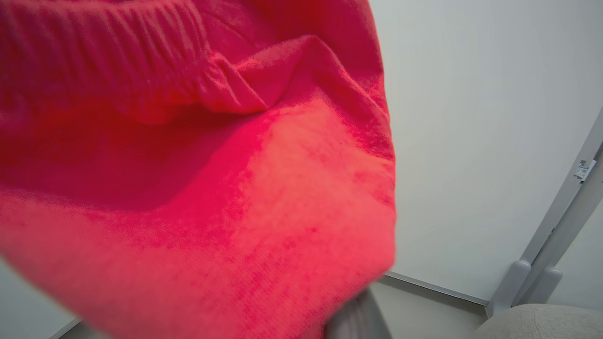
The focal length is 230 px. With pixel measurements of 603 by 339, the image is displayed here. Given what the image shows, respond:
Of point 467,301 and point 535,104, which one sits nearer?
point 535,104

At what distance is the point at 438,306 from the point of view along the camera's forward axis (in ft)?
2.192

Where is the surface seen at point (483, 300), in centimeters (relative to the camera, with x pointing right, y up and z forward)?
(49.7, -35.8, 60.6)

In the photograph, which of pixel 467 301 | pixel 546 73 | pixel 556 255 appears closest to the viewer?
pixel 546 73

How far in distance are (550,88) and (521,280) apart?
0.449 m

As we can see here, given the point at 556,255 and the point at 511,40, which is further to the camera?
the point at 556,255

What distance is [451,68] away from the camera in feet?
1.510

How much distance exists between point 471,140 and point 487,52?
0.573 ft

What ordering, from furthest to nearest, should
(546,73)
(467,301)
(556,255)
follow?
(467,301)
(556,255)
(546,73)

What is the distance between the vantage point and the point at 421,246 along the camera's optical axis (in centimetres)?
61.9

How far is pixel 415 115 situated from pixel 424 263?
41.0 centimetres

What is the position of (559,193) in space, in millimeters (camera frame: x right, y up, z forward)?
(550, -53, 463)

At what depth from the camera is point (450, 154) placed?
518 millimetres

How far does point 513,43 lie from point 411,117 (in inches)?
8.58

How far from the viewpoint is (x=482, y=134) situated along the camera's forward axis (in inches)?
18.95

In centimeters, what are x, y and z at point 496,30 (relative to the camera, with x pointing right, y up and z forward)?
(36.7, 26.1, 41.3)

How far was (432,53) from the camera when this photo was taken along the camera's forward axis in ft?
1.520

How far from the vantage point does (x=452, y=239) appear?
581 mm

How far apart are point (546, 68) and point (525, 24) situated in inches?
3.61

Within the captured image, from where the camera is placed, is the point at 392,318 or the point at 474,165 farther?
the point at 392,318

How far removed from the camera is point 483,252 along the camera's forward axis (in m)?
0.563

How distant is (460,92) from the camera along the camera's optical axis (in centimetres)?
47.0

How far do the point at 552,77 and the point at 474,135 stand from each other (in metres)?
0.163
